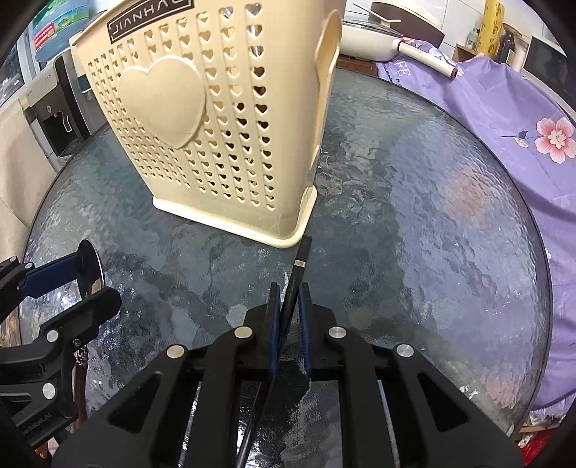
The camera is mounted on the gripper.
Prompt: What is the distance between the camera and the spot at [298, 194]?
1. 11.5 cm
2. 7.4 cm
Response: 1. 11.5 cm

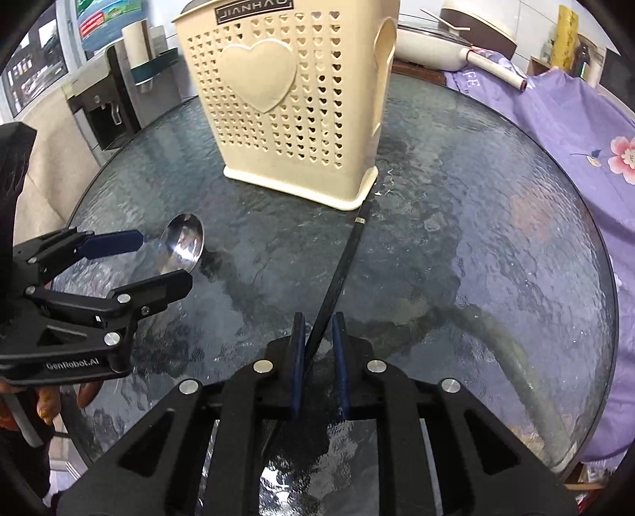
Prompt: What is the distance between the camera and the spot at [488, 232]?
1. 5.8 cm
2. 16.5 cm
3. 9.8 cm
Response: 2. 16.5 cm

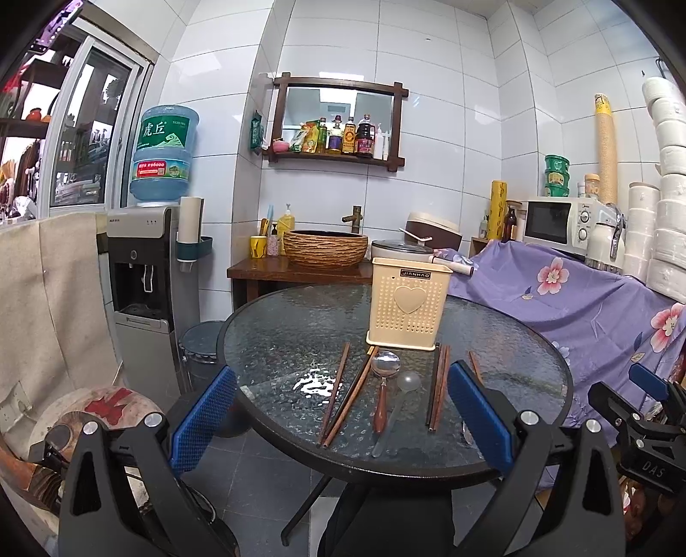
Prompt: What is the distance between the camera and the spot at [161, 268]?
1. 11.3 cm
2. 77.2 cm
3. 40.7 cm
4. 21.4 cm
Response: 2. 77.2 cm

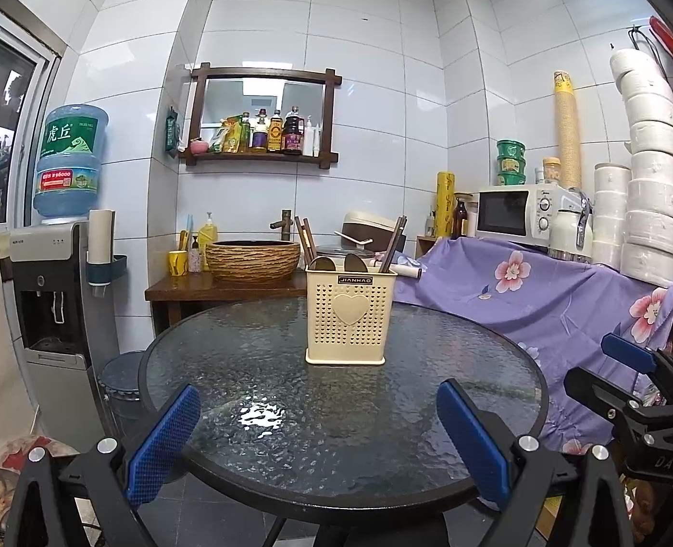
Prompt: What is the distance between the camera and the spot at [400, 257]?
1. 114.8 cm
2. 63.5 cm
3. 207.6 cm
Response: 1. 114.8 cm

